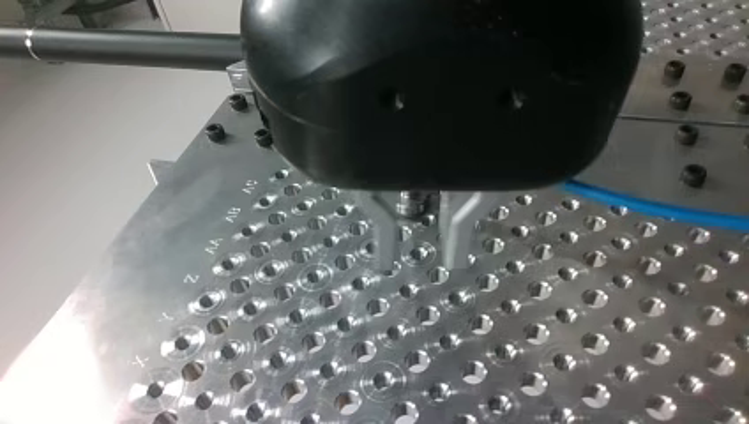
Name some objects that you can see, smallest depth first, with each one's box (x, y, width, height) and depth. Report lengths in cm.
- black bolt: [680, 164, 27, 25]; 24.0 cm
- black bolt: [675, 124, 25, 23]; 26.0 cm
- black bolt: [670, 92, 22, 19]; 27.9 cm
- black bolt: [254, 129, 20, 19]; 29.3 cm
- black bolt: [664, 60, 21, 20]; 29.9 cm
- black bolt: [205, 124, 21, 19]; 30.1 cm
- black bolt: [228, 94, 21, 17]; 32.1 cm
- black tube: [0, 28, 244, 43]; 45.1 cm

